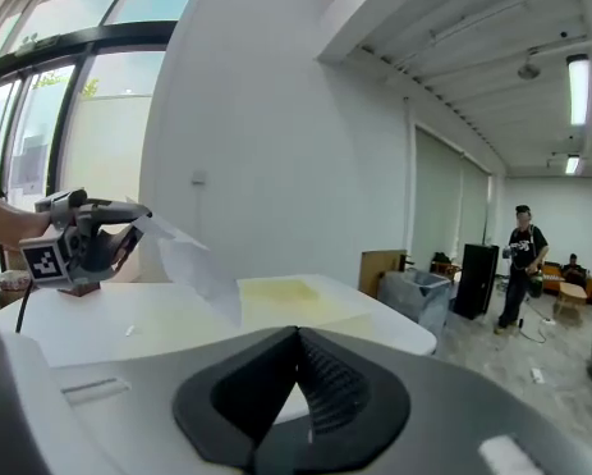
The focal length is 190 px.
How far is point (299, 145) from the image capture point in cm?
133.2

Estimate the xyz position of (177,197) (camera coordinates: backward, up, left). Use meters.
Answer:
(-1.087, 0.246, 0.743)

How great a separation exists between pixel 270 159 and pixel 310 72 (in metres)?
0.842

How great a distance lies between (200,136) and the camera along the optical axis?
1.082 metres

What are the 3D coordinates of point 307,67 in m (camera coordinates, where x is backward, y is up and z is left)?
(-1.255, 1.374, -0.086)

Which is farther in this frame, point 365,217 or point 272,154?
point 365,217

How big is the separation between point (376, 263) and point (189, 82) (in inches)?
81.47

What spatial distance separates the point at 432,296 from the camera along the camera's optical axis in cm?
129.8

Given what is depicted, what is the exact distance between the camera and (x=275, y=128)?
1.251 m

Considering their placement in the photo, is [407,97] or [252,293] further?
[407,97]

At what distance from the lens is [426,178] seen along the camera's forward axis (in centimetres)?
216.8

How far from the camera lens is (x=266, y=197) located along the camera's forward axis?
1295mm

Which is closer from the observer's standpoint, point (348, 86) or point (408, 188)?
point (348, 86)

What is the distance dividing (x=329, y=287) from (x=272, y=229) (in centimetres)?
75.6

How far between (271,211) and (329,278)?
0.702 m

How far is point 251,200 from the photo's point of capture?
1.261 meters

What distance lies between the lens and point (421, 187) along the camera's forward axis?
7.010ft
